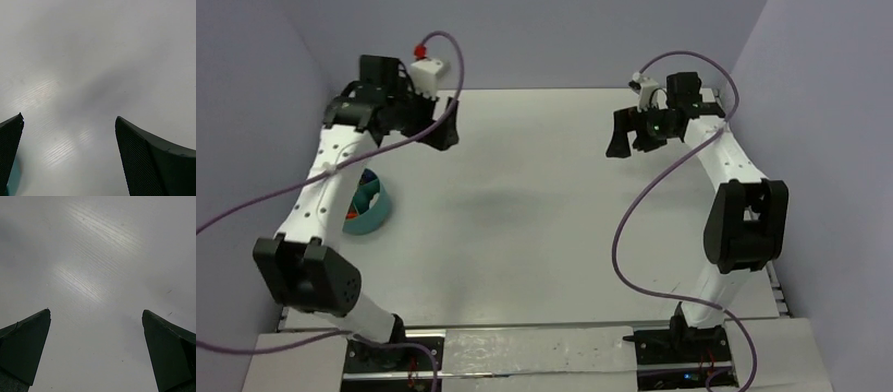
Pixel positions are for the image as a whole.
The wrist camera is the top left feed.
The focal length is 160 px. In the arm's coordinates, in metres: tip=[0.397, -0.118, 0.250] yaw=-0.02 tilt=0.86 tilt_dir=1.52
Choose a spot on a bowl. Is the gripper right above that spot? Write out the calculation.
Bowl: pixel (12, 184)
Where the gripper would land: (69, 104)
Gap right in the image: about -0.139 m
Gap up in the image: about -0.202 m
Image right, in the arm's axes = (cos(yaw), sin(yaw)) = (cos(-0.02), sin(-0.02)) = (1.000, -0.020)
Image up, in the arm's axes = (-sin(yaw), cos(yaw)) = (0.020, 1.000)
Move = gap right * image right + gap up * image up = -0.139 * (1.000, -0.020) + (-0.202) * (0.020, 1.000) = (-0.143, -0.199) m
Goal = tip + move = (0.397, -0.118) + (-0.143, -0.199) = (0.254, -0.317) m
Distance to move = sqrt((-0.143)^2 + (-0.199)^2) = 0.245 m
Lined up (within 0.02 m)? 0.245 >= 0.02, so no
